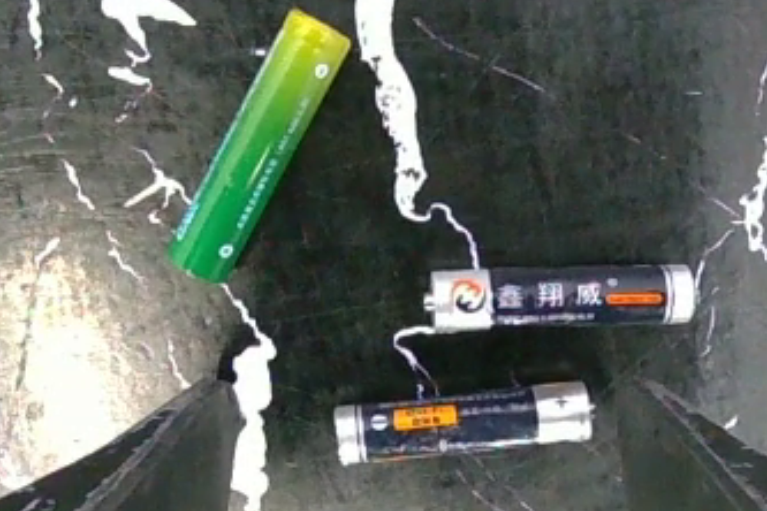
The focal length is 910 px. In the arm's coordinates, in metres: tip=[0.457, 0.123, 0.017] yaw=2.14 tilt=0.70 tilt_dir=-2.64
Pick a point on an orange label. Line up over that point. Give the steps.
Orange label: at (418, 417)
Going straight down, the gripper lands at: (429, 405)
Error right in the image ≈ -0.002 m
Error up in the image ≈ -0.001 m
Image right, in the arm's axes = (cos(yaw), sin(yaw)) = (cos(2.14), sin(2.14)) = (-0.539, 0.842)
Image up, in the arm's axes = (-sin(yaw), cos(yaw)) = (-0.842, -0.539)
Move = error right × image right + error up × image up = -0.002 × (-0.539, 0.842) + (-0.001) × (-0.842, -0.539) = (0.002, -0.001) m
Target = tip + move = (0.457, 0.123) + (0.002, -0.001) = (0.459, 0.122) m
Distance to move = √(0.002² + (-0.001)²) = 0.002 m
Lined up before the move (within 0.02 m)? 0.002 < 0.02, so yes
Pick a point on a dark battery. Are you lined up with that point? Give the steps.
Dark battery: at (530, 415)
Going straight down, the gripper lands at: (429, 405)
Error right in the image ≈ 0.017 m
Error up in the image ≈ -0.001 m
Image right, in the arm's axes = (cos(yaw), sin(yaw)) = (cos(2.14), sin(2.14)) = (-0.539, 0.842)
Image up, in the arm's axes = (-sin(yaw), cos(yaw)) = (-0.842, -0.539)
Move = error right × image right + error up × image up = 0.017 × (-0.539, 0.842) + (-0.001) × (-0.842, -0.539) = (-0.008, 0.015) m
Target = tip + move = (0.457, 0.123) + (-0.008, 0.015) = (0.449, 0.138) m
Distance to move = √((-0.008)² + 0.015²) = 0.017 m
Lined up (within 0.02 m)? 0.017 < 0.02, so yes
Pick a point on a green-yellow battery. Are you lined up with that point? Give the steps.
Green-yellow battery: at (305, 58)
Going straight down, the gripper lands at: (429, 405)
Error right in the image ≈ -0.018 m
Error up in the image ≈ 0.055 m
Image right, in the arm's axes = (cos(yaw), sin(yaw)) = (cos(2.14), sin(2.14)) = (-0.539, 0.842)
Image up, in the arm's axes = (-sin(yaw), cos(yaw)) = (-0.842, -0.539)
Move = error right × image right + error up × image up = -0.018 × (-0.539, 0.842) + 0.055 × (-0.842, -0.539) = (-0.037, -0.045) m
Target = tip + move = (0.457, 0.123) + (-0.037, -0.045) = (0.420, 0.078) m
Distance to move = √((-0.037)² + (-0.045)²) = 0.058 m
Lined up (within 0.02 m)? 0.058 ≥ 0.02, so no
